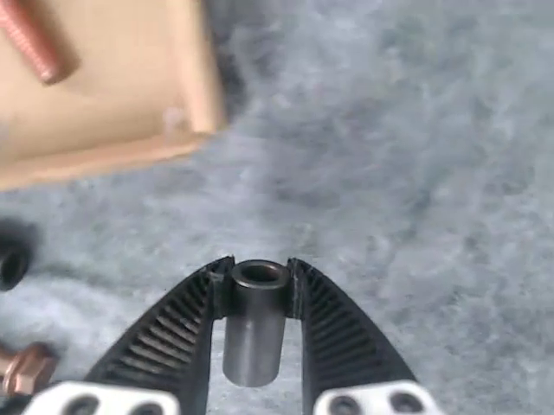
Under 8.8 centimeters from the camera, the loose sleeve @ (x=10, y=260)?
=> No
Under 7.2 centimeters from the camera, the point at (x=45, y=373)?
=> No
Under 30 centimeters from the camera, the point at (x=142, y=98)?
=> Yes
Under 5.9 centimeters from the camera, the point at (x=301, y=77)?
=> No
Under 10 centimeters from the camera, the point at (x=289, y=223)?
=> No
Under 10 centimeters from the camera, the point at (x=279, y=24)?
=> No
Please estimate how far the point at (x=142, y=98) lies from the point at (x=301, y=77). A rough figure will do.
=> Approx. 6 centimeters
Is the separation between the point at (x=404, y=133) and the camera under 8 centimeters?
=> No
